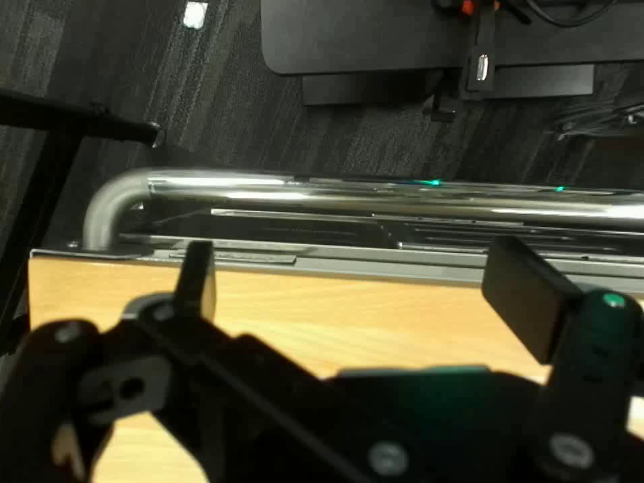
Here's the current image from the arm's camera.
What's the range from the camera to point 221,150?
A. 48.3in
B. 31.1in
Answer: A. 48.3in
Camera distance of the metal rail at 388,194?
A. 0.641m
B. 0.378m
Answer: B. 0.378m
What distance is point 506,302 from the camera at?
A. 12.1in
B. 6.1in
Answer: B. 6.1in
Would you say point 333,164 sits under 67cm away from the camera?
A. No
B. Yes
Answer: A. No
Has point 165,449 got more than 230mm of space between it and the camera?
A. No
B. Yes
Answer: B. Yes
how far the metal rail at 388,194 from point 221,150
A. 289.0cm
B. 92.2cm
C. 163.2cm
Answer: B. 92.2cm
